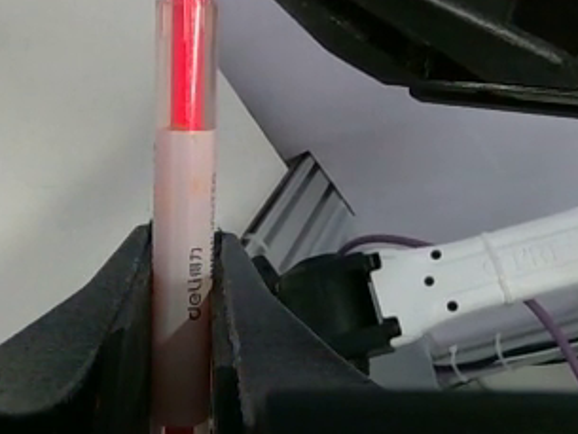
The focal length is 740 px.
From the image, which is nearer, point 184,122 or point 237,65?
point 184,122

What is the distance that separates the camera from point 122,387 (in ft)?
0.284

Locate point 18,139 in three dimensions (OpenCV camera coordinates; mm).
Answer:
(-196, -56, 517)

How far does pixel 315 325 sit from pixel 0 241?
219 millimetres

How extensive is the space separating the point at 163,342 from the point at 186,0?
0.054 m

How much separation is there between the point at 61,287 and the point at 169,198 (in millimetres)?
415

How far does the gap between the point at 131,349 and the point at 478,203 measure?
0.744m

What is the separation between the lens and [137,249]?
0.126 metres

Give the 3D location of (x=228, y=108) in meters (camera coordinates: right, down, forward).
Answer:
(-0.063, -0.111, 0.752)

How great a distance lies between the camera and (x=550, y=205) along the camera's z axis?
785 mm

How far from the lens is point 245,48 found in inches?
31.06

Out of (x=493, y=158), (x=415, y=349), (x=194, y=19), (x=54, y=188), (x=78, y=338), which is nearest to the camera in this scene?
(x=78, y=338)

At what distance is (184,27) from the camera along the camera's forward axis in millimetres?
114

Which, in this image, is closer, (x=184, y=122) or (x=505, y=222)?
(x=184, y=122)

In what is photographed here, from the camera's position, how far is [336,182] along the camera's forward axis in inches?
33.40

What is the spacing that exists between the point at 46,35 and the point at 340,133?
0.349 metres

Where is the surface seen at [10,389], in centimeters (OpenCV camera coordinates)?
(-2.7, 1.7, 7.1)

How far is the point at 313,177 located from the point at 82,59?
31.4cm

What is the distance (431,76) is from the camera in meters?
0.163

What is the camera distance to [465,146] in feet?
2.551

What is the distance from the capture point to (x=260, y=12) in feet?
2.500

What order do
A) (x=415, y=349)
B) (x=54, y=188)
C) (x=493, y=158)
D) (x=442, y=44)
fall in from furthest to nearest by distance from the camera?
1. (x=415, y=349)
2. (x=493, y=158)
3. (x=54, y=188)
4. (x=442, y=44)

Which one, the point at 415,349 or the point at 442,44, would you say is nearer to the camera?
the point at 442,44
